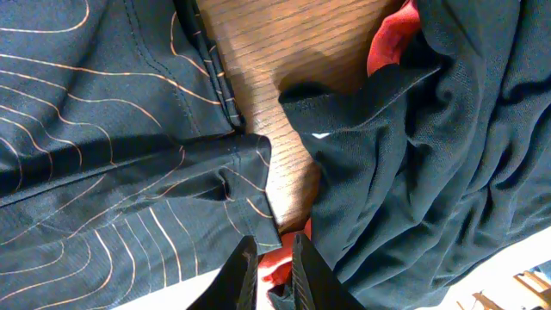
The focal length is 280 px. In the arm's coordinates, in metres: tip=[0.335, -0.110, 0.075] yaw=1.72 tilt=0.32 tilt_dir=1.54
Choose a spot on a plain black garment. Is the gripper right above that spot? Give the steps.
Plain black garment: at (431, 156)
Spot straight below the gripper: (234, 161)
Gap right in the image ≈ 0.104 m
Gap up in the image ≈ 0.003 m
Image right, in the arm's axes = (cos(yaw), sin(yaw)) = (cos(1.72), sin(1.72)) = (-0.149, 0.989)
Image up, in the arm's axes = (-sin(yaw), cos(yaw)) = (-0.989, -0.149)
Move = gap right × image right + gap up × image up = 0.104 × (-0.149, 0.989) + 0.003 × (-0.989, -0.149) = (-0.018, 0.102) m
Goal = tip + move = (0.335, -0.110) + (-0.018, 0.102) = (0.317, -0.008) m
Length of the move = √((-0.018)² + 0.102²) = 0.104 m
Lined up (within 0.02 m)? 0.104 ≥ 0.02, so no
